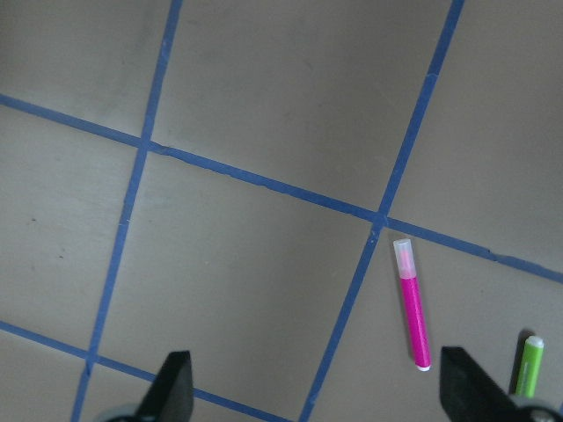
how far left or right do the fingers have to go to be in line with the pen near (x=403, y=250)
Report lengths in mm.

100 mm to the right

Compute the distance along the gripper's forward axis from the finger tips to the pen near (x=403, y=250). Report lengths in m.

Roughly 0.227 m

